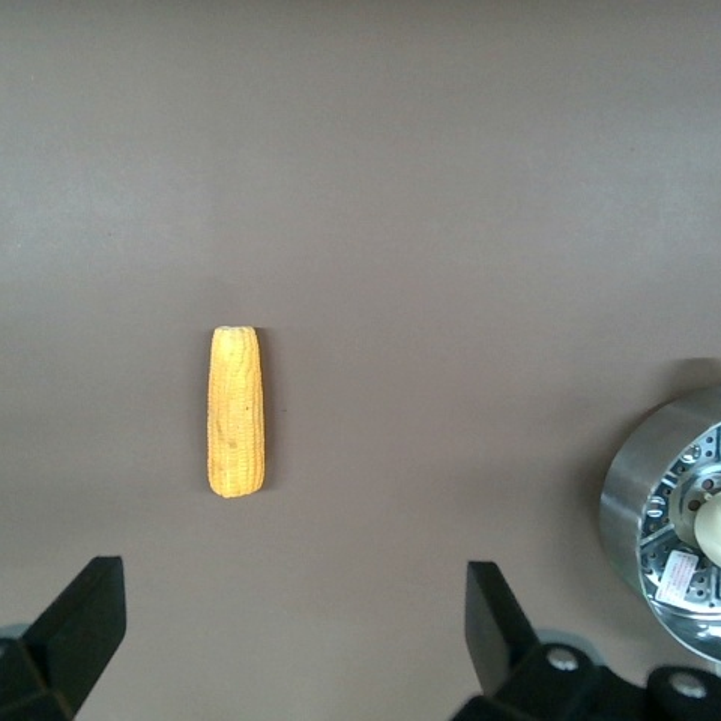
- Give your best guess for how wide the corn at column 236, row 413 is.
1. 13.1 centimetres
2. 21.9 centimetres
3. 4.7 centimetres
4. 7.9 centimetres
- 3
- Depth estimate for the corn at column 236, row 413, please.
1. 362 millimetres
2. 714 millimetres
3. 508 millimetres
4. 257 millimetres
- 3
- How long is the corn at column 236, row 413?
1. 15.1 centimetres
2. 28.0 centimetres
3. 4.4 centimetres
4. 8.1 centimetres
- 1
